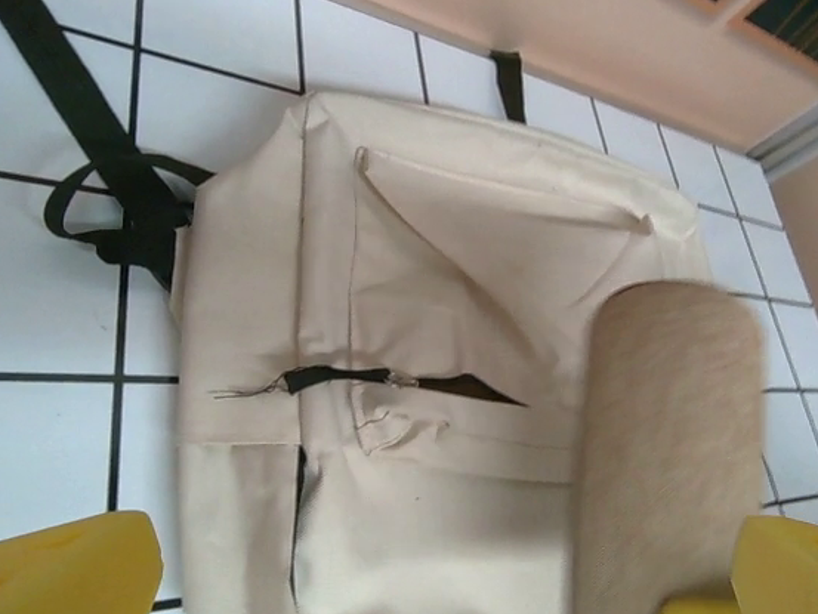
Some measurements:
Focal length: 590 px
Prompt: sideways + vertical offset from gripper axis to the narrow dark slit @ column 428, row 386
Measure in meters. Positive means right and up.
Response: (-0.008, -0.087)

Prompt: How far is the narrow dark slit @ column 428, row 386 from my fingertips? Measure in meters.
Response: 0.205

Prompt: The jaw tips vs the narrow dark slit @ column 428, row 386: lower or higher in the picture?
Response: lower

